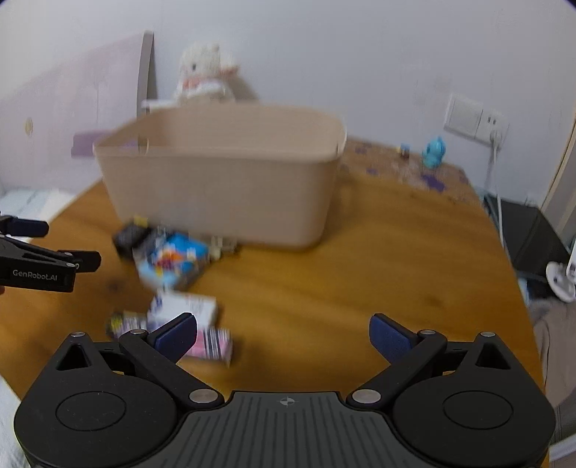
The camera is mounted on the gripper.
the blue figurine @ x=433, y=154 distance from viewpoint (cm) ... 54.5
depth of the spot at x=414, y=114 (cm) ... 57.0
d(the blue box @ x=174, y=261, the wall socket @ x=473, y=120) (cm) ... 69.6
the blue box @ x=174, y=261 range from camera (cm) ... 26.4
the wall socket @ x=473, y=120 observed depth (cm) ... 52.2
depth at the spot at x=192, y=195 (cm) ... 26.8
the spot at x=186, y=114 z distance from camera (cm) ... 40.7
